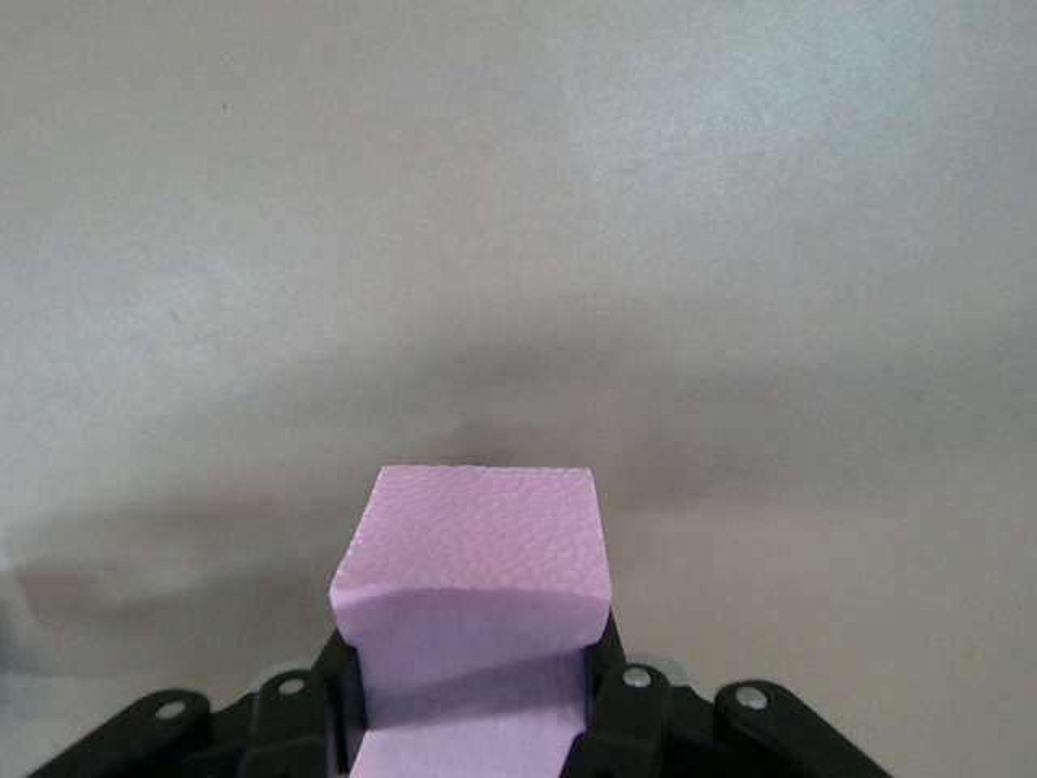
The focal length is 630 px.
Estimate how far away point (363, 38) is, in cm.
25.0
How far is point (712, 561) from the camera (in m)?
0.283
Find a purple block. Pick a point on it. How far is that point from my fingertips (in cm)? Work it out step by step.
Where the fingertips would meet: at (481, 619), depth ≈ 16.4 cm
Purple block: at (473, 592), depth ≈ 11.8 cm
Forward = object depth − fingertip depth = 11.8 − 16.4 = -4.6 cm
Right of the fingertips ≈ 0.2 cm
Down from the fingertips ≈ -2.2 cm
Straight-line distance = √(forward² + right² + down²) = √((-4.6)² + 0.2² + (-2.2)²) = 5.1 cm
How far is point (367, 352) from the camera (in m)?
0.283
